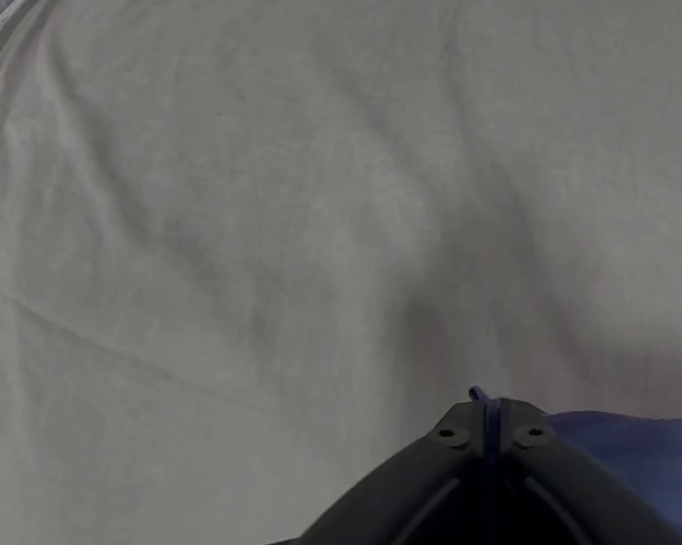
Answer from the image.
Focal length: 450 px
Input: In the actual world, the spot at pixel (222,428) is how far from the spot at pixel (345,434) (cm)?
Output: Roughly 6.6 centimetres
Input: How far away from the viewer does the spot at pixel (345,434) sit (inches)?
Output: Roughly 8.6 inches
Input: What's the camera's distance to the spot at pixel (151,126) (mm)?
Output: Roughly 340 millimetres
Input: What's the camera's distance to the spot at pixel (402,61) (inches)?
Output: Roughly 12.7 inches
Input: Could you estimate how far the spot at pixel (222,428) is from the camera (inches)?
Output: Roughly 9.1 inches
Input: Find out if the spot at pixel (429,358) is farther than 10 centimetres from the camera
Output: Yep
